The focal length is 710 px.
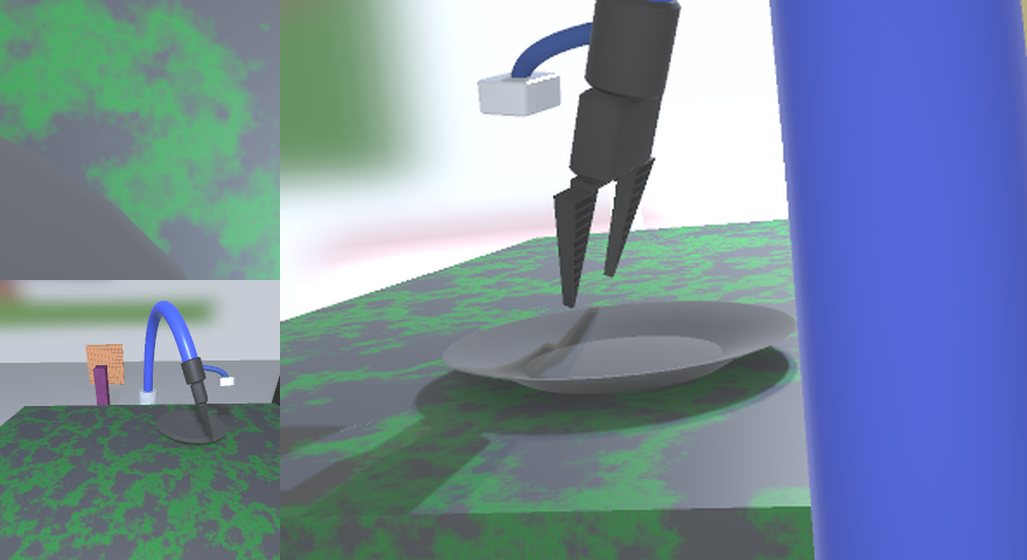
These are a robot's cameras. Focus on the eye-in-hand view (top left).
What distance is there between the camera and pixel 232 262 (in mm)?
181

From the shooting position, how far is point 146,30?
183mm

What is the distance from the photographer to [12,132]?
0.17 m

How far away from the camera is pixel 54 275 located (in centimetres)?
15.6

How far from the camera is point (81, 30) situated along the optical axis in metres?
0.18
